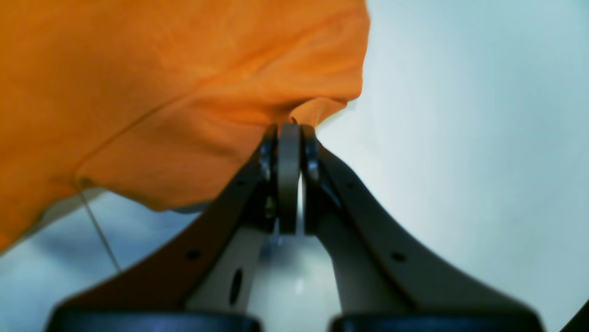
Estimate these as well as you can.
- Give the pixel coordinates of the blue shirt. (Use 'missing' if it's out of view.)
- missing
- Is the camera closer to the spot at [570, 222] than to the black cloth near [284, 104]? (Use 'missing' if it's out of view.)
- missing
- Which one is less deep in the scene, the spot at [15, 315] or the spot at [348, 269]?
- the spot at [348, 269]
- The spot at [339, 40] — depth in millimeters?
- ~145 mm
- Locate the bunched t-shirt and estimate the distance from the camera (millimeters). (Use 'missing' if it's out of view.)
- [160, 92], 130 mm
